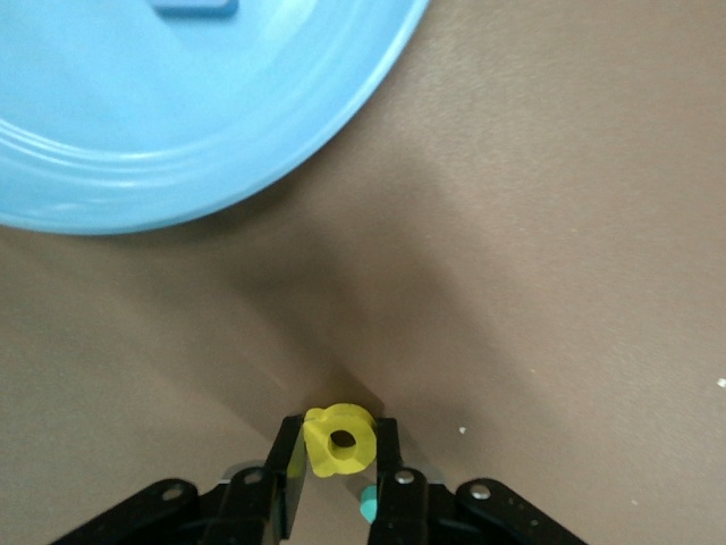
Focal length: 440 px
> Estimate how far from the lens the surface at x=484, y=232 is. (in m) A rough figure will do.
Approx. 0.14 m
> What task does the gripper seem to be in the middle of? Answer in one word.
Grasping
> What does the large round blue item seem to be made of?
It seems to be made of smooth, shiny plastic.
> Assess if the blue plate seen at x=170, y=149 is at a larger distance from the camera than the surface at x=83, y=511.
No
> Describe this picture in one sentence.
A black gripper holds a small yellow piece with a hole in it above a brownish surface, with part of a round blue dish at the top left.
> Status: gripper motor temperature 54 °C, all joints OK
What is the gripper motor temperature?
The gripper motor temperature is 54 °C.
